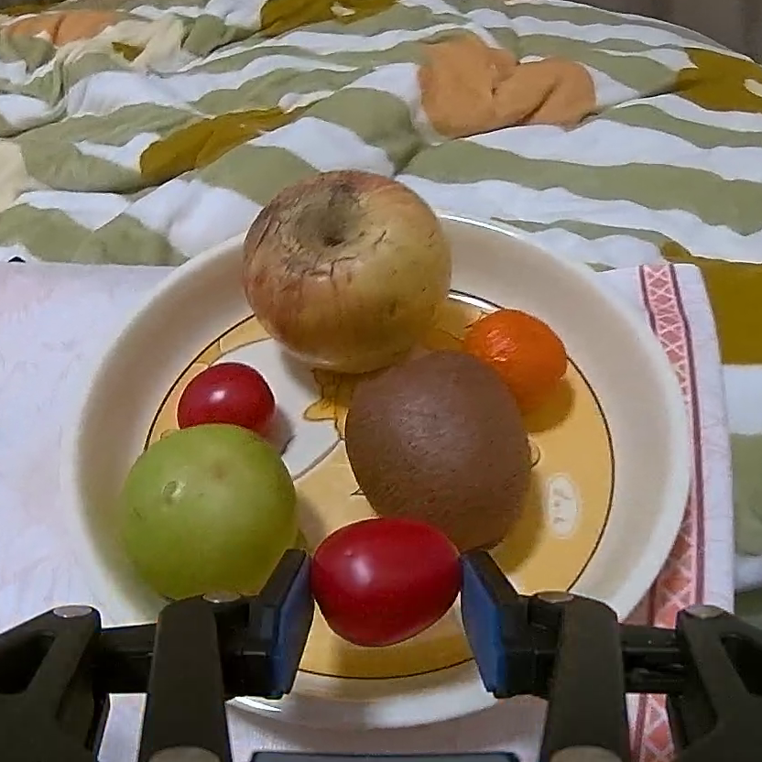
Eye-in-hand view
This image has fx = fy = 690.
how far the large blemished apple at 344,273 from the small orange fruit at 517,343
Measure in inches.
About 2.4 inches.
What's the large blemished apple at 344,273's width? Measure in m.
About 0.070 meters.
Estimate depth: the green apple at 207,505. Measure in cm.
About 17.3 centimeters.
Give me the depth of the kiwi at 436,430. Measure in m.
About 0.189 meters.
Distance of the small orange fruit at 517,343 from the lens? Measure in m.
About 0.221 meters.
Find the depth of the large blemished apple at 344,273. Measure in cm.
About 21.0 centimeters.
